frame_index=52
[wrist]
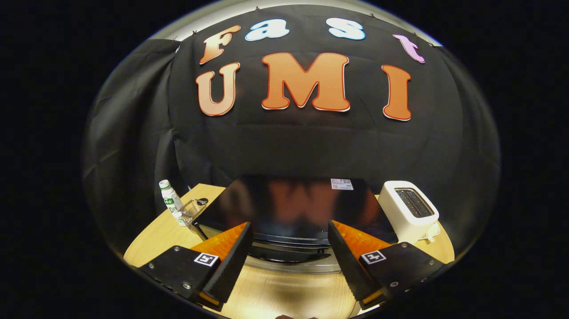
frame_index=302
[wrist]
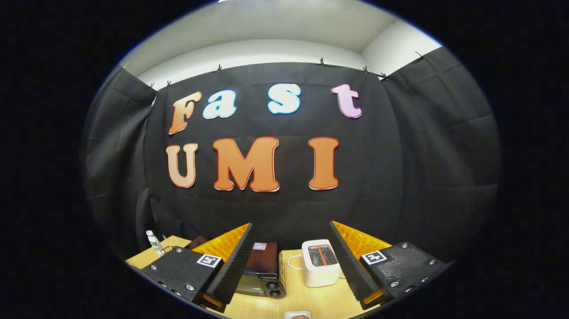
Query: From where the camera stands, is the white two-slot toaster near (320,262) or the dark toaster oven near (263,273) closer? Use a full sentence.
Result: Between the white two-slot toaster near (320,262) and the dark toaster oven near (263,273), the lens is nearest to the dark toaster oven.
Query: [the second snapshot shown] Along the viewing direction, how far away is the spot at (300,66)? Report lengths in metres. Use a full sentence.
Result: Seen from the camera, the spot at (300,66) lies at a depth of 0.737 m.
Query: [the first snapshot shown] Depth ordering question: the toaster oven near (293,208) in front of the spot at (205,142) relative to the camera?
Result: yes
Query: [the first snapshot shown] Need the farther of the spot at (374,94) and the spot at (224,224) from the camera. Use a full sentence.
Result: Between the spot at (374,94) and the spot at (224,224), the greater distance from the camera belongs to the spot at (374,94).
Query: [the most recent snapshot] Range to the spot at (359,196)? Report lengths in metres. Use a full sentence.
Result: Relative to the camera, the spot at (359,196) sits at a depth of 0.687 m.
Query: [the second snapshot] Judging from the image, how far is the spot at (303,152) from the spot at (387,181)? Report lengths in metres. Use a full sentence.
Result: The spot at (387,181) lies at a distance from the spot at (303,152) of about 0.520 m.
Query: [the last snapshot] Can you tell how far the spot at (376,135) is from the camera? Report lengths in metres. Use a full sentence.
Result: The distance from the camera to the spot at (376,135) is 0.698 m.
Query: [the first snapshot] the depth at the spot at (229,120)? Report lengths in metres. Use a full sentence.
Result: The spot at (229,120) lies at roughly 0.612 m from the camera.
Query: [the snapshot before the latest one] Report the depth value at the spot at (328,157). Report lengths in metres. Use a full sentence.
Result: Relative to the camera, the spot at (328,157) sits at a depth of 0.588 m.
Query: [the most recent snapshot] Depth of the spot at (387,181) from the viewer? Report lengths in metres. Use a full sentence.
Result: The distance between the camera and the spot at (387,181) comes out to 0.685 m.
